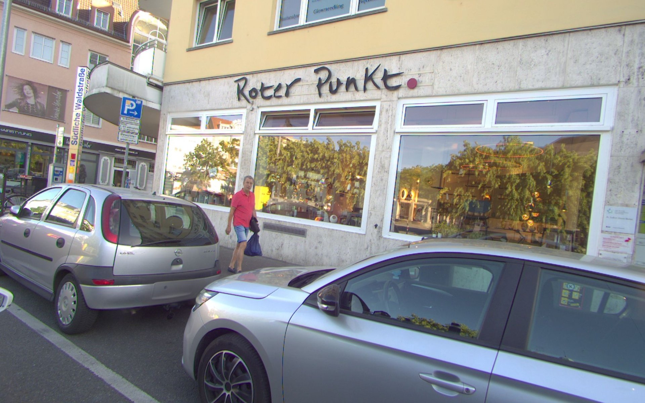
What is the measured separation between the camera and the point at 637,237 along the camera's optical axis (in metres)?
4.56

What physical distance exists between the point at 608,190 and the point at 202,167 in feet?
34.9

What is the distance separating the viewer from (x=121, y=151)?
24.6 m

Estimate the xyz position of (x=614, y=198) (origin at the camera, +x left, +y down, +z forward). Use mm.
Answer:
(-4137, -165, 4714)

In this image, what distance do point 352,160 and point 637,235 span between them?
9.04 metres

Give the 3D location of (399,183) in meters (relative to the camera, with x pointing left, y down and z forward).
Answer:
(-1.49, -0.52, 6.48)

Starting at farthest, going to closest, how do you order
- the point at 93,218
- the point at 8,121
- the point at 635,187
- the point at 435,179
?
1. the point at 8,121
2. the point at 435,179
3. the point at 635,187
4. the point at 93,218

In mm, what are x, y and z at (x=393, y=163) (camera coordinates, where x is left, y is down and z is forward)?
(-1346, -873, 6432)

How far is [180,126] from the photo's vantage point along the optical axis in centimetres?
1041

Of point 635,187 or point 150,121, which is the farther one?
point 150,121

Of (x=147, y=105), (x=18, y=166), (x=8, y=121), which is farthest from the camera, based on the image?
(x=18, y=166)

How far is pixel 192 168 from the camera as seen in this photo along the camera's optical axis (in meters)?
11.0

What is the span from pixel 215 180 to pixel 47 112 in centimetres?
2016

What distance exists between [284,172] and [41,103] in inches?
662

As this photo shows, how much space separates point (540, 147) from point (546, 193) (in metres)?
10.6

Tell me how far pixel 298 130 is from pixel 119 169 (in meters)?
22.7

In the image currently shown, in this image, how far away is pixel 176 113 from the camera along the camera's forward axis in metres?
9.88

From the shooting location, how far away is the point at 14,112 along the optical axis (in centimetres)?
2088

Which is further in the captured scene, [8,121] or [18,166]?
[18,166]

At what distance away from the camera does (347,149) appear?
11.8m

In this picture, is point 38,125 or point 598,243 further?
point 38,125

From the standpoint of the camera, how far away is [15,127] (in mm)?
20929

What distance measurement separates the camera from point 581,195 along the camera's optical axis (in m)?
7.30
